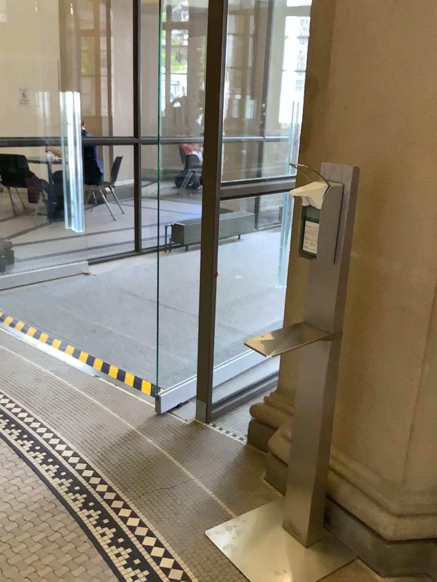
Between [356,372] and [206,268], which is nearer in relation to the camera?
[356,372]

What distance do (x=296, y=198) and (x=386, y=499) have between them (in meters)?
1.08

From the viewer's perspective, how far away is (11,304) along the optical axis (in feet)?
14.5

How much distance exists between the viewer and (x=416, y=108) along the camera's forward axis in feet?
5.63

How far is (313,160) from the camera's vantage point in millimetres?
2260

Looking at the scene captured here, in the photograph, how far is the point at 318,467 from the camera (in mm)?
2046

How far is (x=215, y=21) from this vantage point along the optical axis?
237 cm

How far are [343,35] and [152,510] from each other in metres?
1.83

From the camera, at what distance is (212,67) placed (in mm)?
2399

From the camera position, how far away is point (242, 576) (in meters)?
1.92

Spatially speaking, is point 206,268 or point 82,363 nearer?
point 206,268

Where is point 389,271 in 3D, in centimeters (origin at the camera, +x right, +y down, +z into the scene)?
(55, -6, 188)

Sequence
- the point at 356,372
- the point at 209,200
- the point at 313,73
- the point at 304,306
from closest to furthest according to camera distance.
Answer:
the point at 304,306 → the point at 356,372 → the point at 313,73 → the point at 209,200

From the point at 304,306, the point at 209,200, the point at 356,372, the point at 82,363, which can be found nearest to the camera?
the point at 304,306

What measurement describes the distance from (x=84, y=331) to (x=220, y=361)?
1008 millimetres

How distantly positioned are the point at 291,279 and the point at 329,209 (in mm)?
461

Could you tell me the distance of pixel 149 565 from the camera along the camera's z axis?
1960 mm

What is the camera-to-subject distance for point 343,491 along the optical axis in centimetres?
210

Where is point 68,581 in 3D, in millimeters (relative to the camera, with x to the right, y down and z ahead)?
(-493, 954, 1884)

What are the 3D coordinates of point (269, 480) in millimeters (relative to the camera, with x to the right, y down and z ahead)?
(215, 799, 2424)

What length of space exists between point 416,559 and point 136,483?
111 centimetres

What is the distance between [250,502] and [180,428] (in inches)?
25.6

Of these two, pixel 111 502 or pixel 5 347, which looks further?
pixel 5 347
